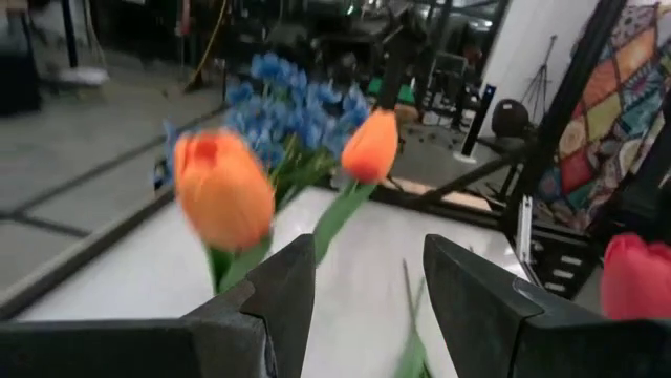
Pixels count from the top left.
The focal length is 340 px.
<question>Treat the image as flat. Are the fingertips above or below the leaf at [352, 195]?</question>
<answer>below</answer>
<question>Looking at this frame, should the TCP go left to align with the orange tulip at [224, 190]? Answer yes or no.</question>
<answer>yes</answer>
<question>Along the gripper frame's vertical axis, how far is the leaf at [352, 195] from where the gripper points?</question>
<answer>2.5 cm down</answer>
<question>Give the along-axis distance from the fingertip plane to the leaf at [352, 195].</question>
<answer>11.7 cm</answer>
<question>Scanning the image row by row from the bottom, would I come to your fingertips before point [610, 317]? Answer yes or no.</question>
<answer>no</answer>
